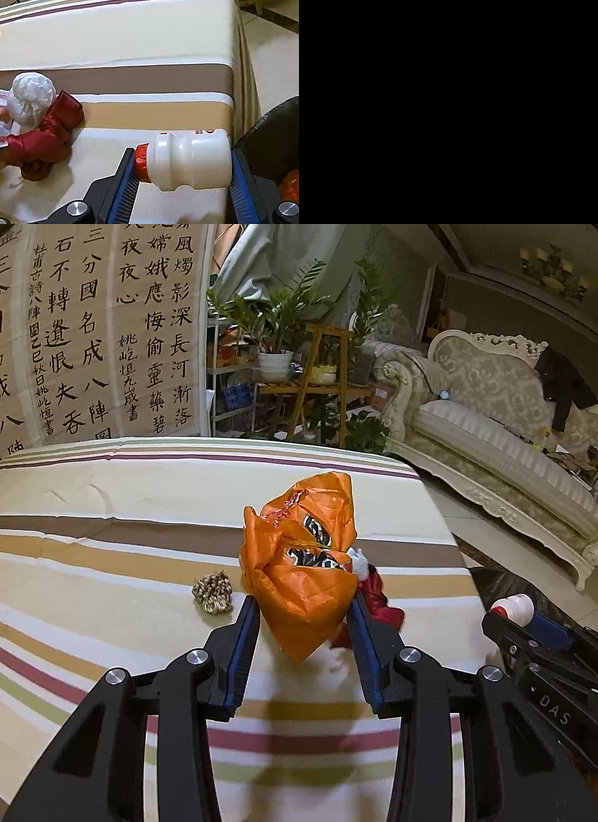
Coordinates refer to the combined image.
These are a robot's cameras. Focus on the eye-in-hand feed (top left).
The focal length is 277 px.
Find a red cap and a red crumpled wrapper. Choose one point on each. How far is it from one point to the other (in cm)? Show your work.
Red cap: at (142, 162), depth ≈ 11.1 cm
Red crumpled wrapper: at (45, 140), depth ≈ 14.8 cm
Difference in the image plane ≈ 6.5 cm
Depth difference = 14.8 - 11.1 = 3.7 cm
Straight-line distance = √(difference in the image plane² + depth difference²) = √(6.5² + 3.7²) = 7.5 cm
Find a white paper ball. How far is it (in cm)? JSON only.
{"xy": [33, 93], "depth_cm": 17.0}
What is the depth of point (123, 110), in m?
0.19
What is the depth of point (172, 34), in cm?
24.9
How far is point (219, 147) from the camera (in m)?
0.11
